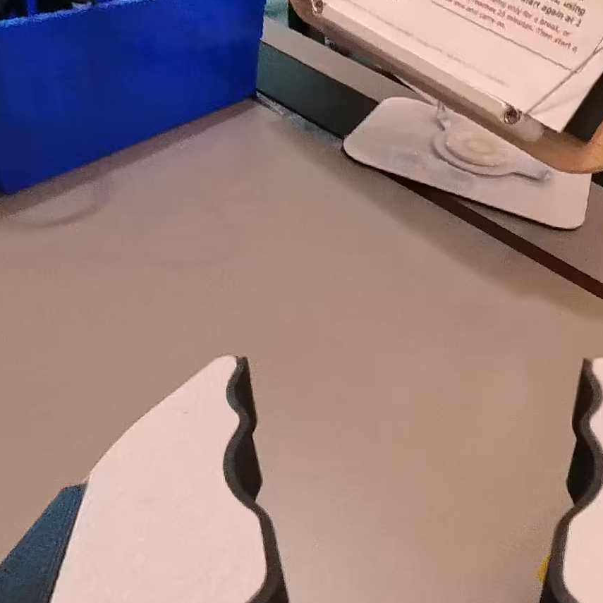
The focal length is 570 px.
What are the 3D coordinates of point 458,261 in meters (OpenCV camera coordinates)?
(0.122, -0.028, 0.425)

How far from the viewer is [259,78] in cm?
64.0

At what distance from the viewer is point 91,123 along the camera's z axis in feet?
1.528

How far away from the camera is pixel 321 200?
47.4 centimetres

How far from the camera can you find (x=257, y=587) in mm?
70

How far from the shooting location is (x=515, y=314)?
38.0 centimetres

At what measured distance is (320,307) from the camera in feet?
1.227

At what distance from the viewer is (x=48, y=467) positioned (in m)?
0.276

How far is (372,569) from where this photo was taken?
0.236 meters

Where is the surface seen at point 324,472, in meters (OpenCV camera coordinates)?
(0.013, 0.087, 0.275)

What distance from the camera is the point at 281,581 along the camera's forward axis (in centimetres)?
7.2

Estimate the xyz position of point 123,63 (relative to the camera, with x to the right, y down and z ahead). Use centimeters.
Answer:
(-11.4, -15.8, 46.2)
